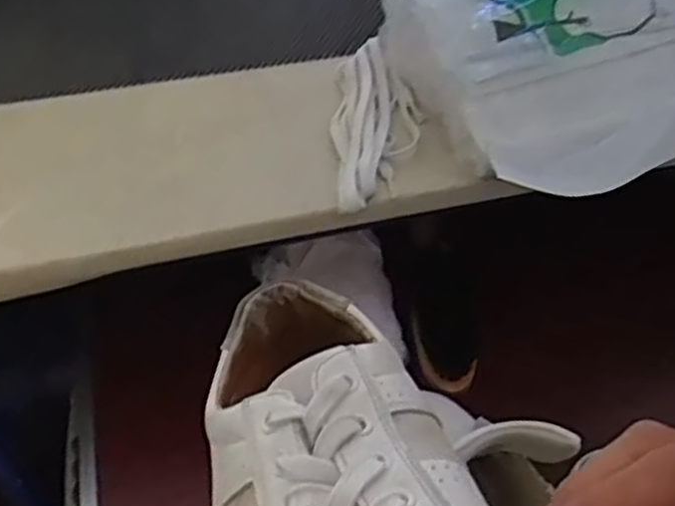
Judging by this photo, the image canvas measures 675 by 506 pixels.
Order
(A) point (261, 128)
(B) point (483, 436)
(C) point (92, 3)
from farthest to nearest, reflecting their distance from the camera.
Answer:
(C) point (92, 3) > (A) point (261, 128) > (B) point (483, 436)

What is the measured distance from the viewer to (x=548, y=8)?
52.1 centimetres

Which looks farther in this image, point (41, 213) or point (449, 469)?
point (41, 213)

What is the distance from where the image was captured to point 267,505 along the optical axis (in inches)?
9.70

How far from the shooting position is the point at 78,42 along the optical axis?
738 mm

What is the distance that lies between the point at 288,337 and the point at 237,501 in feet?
0.358

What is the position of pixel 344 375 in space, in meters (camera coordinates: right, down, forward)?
(0.003, 0.041, 0.260)

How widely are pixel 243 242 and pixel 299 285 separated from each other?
17.9cm

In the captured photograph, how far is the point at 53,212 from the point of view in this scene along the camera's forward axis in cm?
53.1

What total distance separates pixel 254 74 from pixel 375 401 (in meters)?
0.430

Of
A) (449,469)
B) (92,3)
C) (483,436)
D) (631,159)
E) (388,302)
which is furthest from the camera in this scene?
(92,3)

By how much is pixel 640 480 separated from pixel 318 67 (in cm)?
49.4

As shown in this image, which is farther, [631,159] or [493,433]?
[631,159]

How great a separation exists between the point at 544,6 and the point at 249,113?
0.749ft

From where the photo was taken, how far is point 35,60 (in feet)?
2.470

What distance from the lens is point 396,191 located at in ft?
1.721

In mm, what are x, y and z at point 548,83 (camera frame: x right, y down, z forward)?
(144, -116, 524)

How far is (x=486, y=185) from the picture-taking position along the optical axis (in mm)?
528

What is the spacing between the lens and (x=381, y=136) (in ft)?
1.806

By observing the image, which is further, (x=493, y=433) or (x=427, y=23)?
(x=427, y=23)

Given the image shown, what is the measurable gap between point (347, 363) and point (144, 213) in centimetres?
30.1

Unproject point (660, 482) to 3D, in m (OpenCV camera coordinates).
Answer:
(0.087, 0.062, 0.208)

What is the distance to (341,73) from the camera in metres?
0.611
